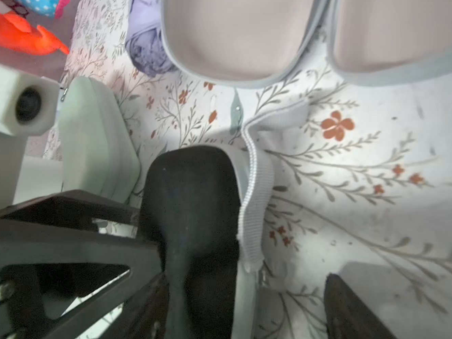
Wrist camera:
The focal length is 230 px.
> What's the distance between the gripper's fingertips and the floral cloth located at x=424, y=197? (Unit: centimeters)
7.6 centimeters.
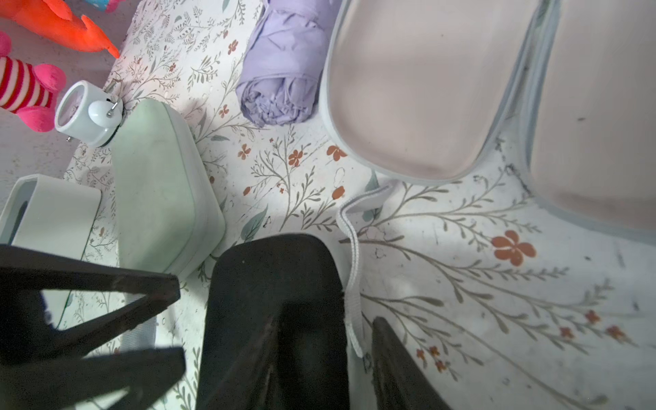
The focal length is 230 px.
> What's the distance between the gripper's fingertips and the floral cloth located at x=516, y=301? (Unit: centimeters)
8.0 centimeters.
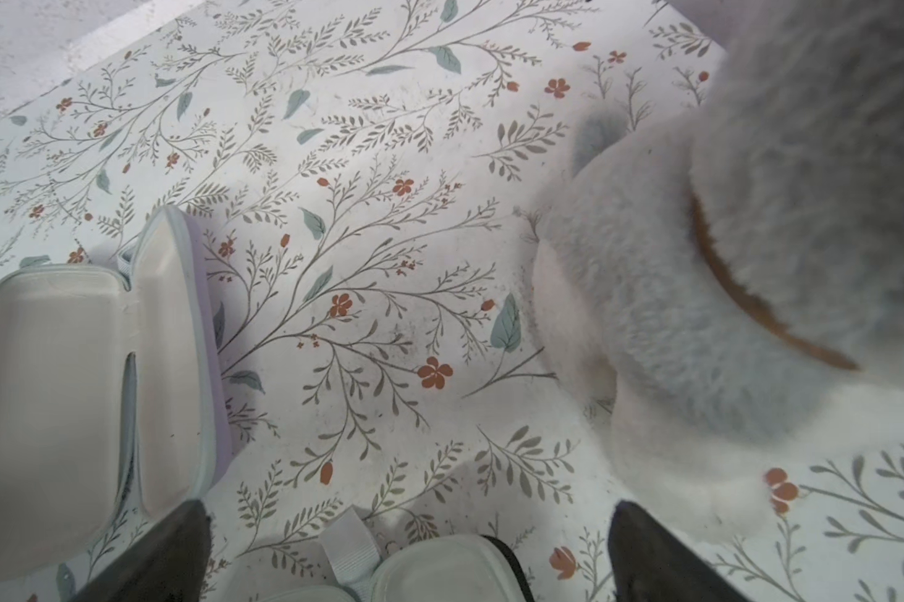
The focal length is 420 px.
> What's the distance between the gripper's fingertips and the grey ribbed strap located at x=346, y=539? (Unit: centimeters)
14.1 centimeters.
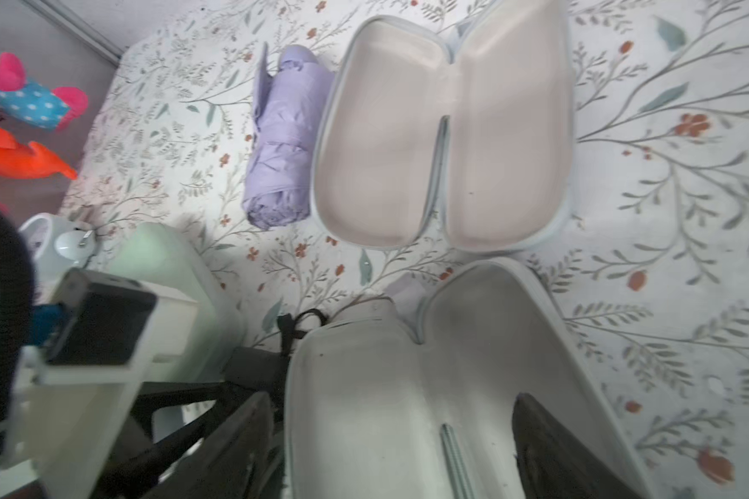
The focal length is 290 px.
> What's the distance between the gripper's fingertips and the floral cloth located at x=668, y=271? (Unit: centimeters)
16.4 centimeters.
